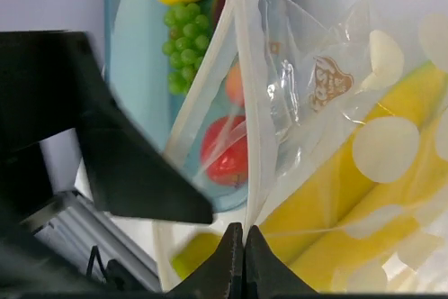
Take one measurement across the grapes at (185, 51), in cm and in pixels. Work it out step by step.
True size ≈ 11.3 cm
Opposite edges: (183, 93), (189, 3)
Apparent size = √((189 - 183)² + (93 - 3)²) = 90 px
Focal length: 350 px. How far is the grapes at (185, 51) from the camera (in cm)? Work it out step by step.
Depth = focal length · true size / apparent size = 350 · 11.3 / 90 = 43.9 cm
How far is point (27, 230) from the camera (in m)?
0.118
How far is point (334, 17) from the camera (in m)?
0.365
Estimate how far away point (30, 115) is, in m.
0.167
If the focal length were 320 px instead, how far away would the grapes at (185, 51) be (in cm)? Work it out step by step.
Depth = focal length · true size / apparent size = 320 · 11.3 / 90 = 40.2 cm
